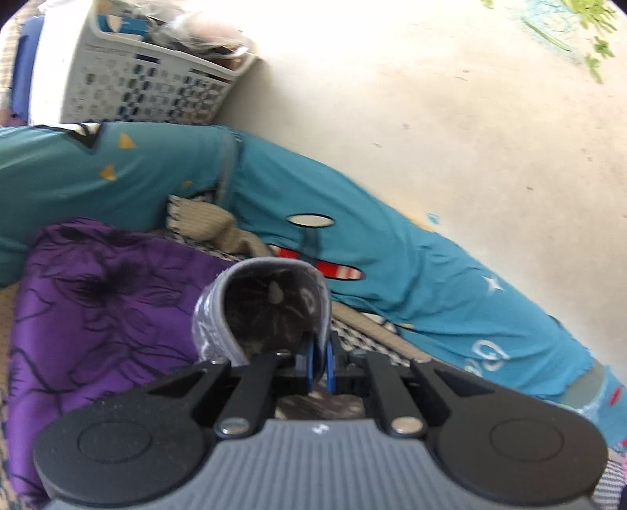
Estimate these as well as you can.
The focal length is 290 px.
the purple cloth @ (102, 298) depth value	0.177 metres
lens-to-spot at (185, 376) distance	0.080 metres
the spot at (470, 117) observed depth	0.423 metres
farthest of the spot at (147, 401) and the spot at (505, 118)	The spot at (505, 118)
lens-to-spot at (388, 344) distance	0.435 metres
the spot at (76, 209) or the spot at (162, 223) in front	The spot at (76, 209)
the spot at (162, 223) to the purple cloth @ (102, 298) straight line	0.211 metres
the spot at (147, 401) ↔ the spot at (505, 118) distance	0.600 metres
